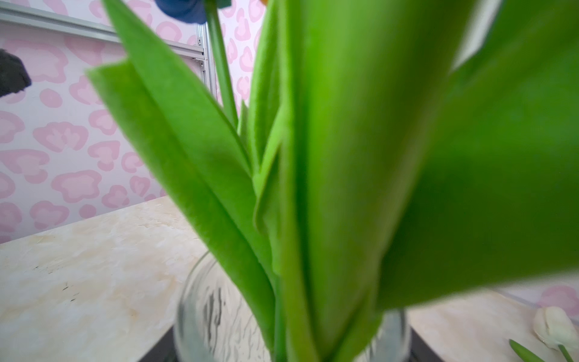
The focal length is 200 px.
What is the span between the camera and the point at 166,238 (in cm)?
41.4

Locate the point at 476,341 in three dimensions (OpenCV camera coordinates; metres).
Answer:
(0.228, 0.180, 0.244)

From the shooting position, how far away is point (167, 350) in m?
0.061

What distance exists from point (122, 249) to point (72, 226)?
0.596 feet

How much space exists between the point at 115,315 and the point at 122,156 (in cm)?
45.7

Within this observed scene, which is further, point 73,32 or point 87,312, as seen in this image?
point 73,32

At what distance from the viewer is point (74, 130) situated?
491 millimetres

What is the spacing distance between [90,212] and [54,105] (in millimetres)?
256

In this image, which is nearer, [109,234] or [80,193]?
[109,234]

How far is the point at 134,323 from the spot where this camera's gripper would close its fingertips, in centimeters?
27.7

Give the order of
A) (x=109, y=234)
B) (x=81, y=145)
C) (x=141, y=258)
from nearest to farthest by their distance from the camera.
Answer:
(x=141, y=258)
(x=109, y=234)
(x=81, y=145)

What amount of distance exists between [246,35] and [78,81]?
1.388 ft

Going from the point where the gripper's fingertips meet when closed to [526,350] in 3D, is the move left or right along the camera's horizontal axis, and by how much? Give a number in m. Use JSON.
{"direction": "right", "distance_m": 0.265}

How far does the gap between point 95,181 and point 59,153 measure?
0.298 ft

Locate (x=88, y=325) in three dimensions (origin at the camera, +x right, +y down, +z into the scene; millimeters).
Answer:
(-248, 167, 251)

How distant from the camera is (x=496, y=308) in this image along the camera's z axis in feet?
0.935

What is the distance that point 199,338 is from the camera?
7.1cm

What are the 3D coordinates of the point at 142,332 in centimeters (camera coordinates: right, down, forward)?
(-17.6, 17.1, 24.4)

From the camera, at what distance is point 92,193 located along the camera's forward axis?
542mm

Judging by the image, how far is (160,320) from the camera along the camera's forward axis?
25.9cm

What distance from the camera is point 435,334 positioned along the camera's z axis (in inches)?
9.90

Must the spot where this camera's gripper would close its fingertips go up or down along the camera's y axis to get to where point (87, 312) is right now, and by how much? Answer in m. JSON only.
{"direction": "down", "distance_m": 0.111}

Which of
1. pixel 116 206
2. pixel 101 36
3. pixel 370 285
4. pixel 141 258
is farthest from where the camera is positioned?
pixel 116 206

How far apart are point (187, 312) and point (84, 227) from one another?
1.804 ft

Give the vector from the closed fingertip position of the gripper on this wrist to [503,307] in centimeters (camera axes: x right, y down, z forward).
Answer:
(30.9, 11.7, 19.4)

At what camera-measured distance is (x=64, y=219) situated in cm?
51.1

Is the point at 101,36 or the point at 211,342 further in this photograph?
the point at 101,36
